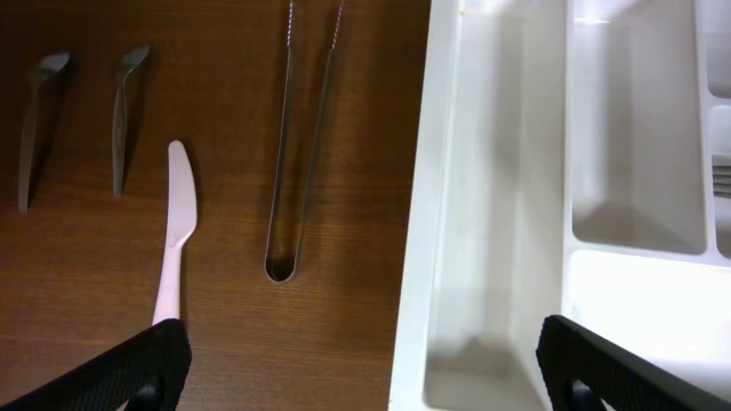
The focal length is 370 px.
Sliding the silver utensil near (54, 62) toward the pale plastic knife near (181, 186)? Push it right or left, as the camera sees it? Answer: right
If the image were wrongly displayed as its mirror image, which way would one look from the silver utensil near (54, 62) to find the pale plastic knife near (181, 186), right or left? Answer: left
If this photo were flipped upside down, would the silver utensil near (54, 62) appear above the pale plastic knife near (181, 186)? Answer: no
